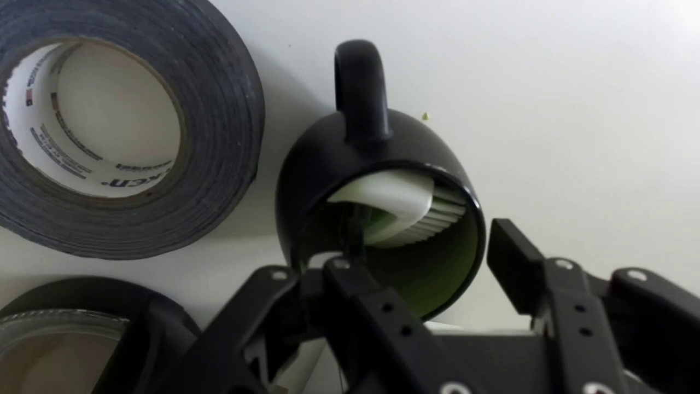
Compare the depth of the surface at x=157, y=158 and the black mug at x=333, y=159; which is closer to the camera?
The black mug at x=333, y=159

Compare the depth of the surface at x=163, y=164 and the surface at x=512, y=370; which is closer to the camera?
The surface at x=512, y=370

Compare the depth of the surface at x=164, y=151 and the surface at x=304, y=314; which is closer to the camera?
The surface at x=304, y=314

Compare the depth of the surface at x=453, y=298 and the surface at x=19, y=293; which is closer to the camera?
The surface at x=453, y=298

